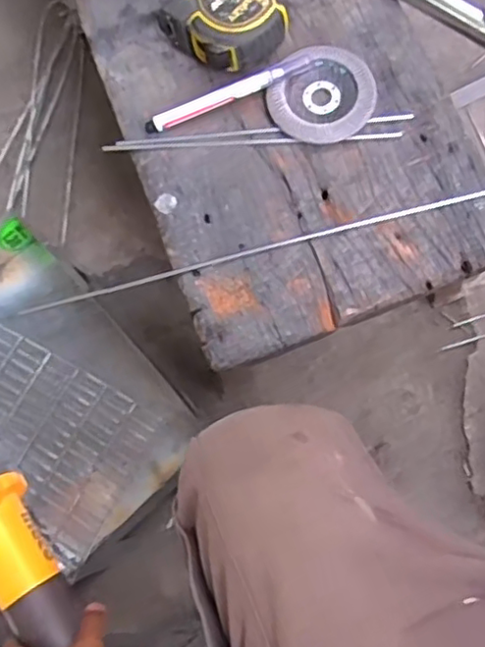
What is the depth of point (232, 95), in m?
0.463
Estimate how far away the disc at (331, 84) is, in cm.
47.1
